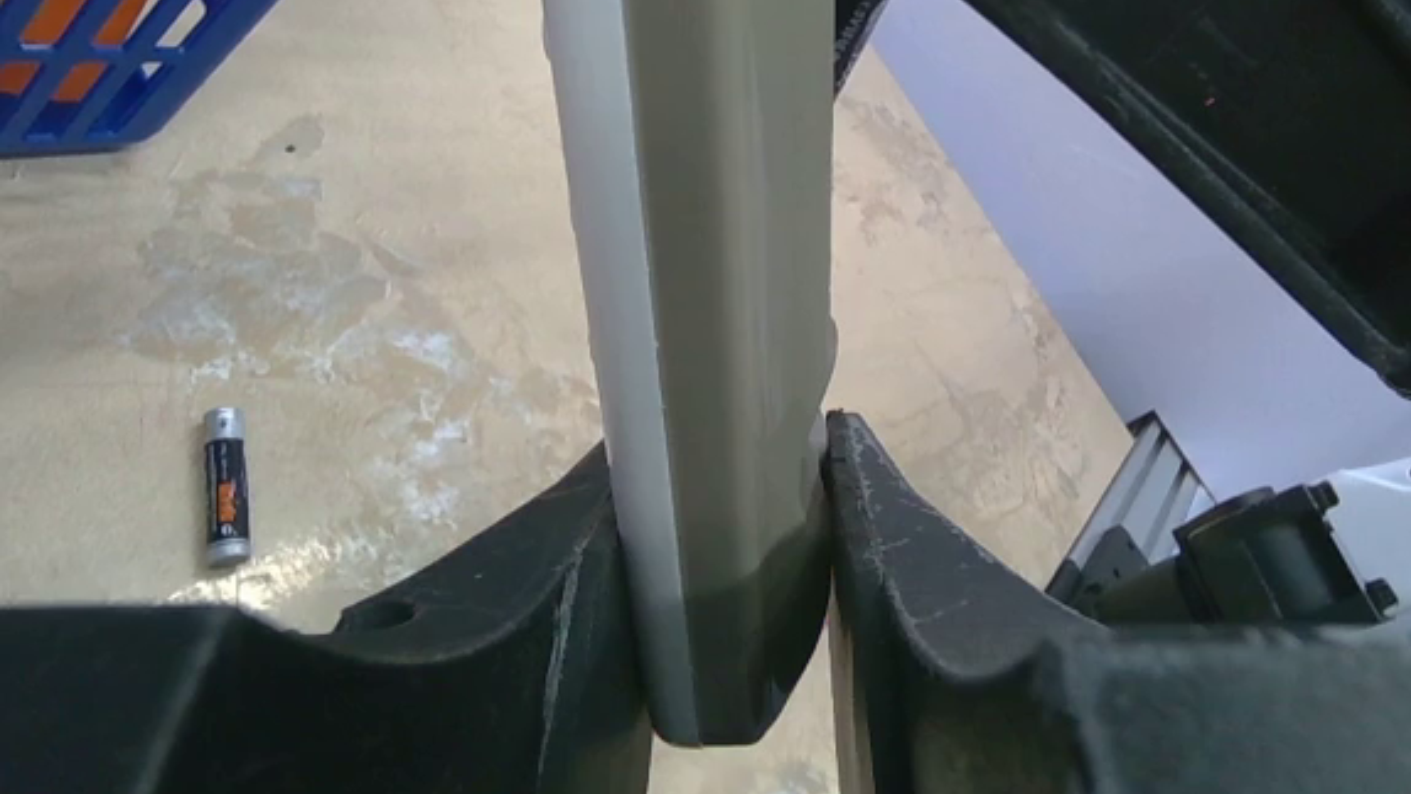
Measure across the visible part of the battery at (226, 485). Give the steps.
Physical size ≈ 4.2 cm
Edge pixels: (225, 409), (229, 566)
Size in pixels = √((229 - 225)² + (566 - 409)²) = 157 px
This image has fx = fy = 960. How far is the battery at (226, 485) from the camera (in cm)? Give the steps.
Depth = focal length · physical size / size in pixels = 960 · 4.2 / 157 = 25.7 cm
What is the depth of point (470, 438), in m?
0.323
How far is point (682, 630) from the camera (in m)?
0.097
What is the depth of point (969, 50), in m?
0.800
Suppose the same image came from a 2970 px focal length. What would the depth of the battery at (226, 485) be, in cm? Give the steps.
Depth = focal length · physical size / size in pixels = 2970 · 4.2 / 157 = 79.5 cm
